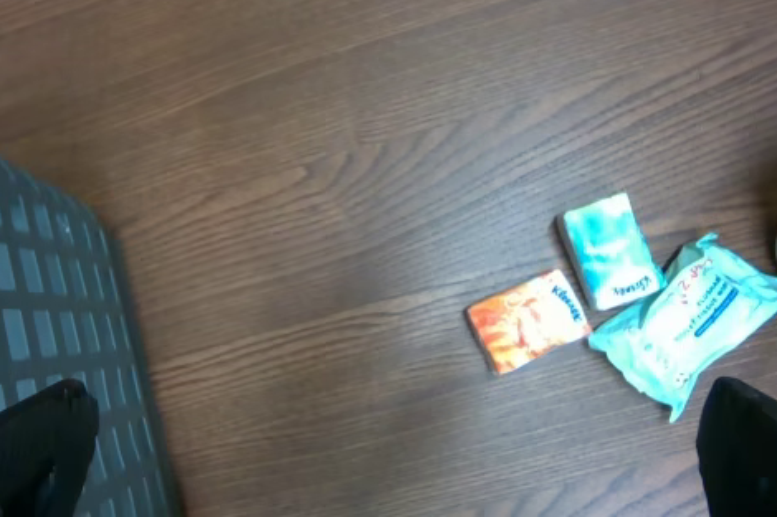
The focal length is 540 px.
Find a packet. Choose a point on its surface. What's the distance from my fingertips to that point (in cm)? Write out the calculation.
Where the fingertips would meet: pixel (375, 411), depth ≈ 9.5 cm
Packet: pixel (681, 327), depth ≈ 36.7 cm
Forward = object depth - fingertip depth = 36.7 - 9.5 = 27.2 cm
Right of the fingertips ≈ 20.8 cm
Down from the fingertips ≈ 4.0 cm
Distance = √(forward² + right² + down²) = √(27.2² + 20.8² + 4.0²) = 34.5 cm
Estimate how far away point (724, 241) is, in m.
0.40
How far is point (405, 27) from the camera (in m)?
0.45
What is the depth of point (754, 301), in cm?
36.9
